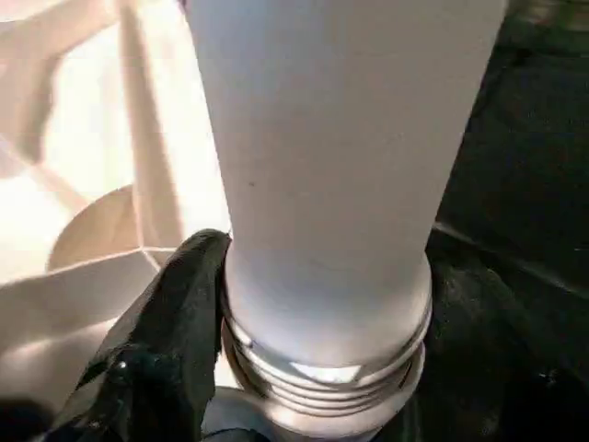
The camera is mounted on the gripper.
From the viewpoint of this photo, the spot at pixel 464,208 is 18.0 cm away.
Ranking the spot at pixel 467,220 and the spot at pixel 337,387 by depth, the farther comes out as the spot at pixel 467,220.
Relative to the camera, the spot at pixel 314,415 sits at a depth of 8.2 cm.
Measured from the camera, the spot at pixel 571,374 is 5.4 cm away.
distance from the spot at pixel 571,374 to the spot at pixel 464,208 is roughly 13.7 cm
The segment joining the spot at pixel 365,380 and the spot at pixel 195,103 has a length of 17.4 cm.
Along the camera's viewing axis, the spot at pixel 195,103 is 20.2 cm out.
